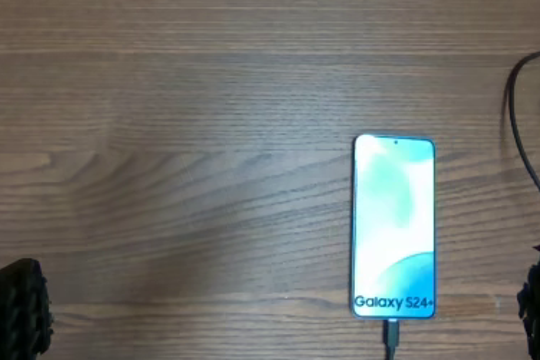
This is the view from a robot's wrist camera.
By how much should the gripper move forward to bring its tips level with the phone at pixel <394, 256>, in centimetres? 24.3 cm
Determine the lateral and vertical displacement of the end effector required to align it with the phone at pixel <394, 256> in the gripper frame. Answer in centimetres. Right: 10.6 cm; down: 21.4 cm
